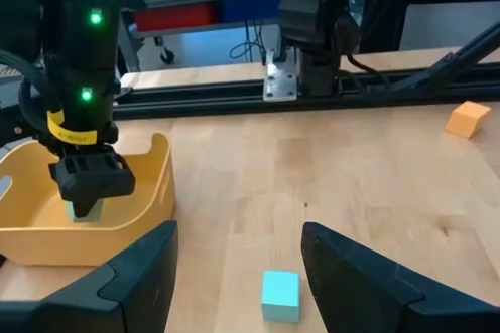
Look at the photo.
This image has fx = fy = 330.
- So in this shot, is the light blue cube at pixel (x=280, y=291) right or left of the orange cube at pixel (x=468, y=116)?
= left
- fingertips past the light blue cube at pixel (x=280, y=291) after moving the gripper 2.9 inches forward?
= No
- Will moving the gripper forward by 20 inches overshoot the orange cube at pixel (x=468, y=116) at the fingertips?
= Yes
